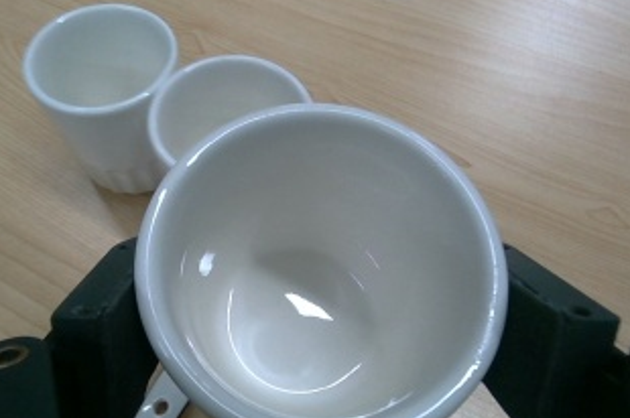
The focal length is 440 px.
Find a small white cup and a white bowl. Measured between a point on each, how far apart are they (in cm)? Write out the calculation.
Small white cup: pixel (230, 86), depth ~ 18.7 cm
White bowl: pixel (313, 191), depth ~ 8.7 cm
Gap across the image ~ 6.0 cm
Depth gap = 18.7 - 8.7 = 10.0 cm
Total distance = sqrt(gap across the image**2 + depth gap**2) = sqrt(6.0**2 + 10.0**2) = 11.7 cm
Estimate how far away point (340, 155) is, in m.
0.080
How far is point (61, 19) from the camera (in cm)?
18.9
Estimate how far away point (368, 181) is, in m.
0.082
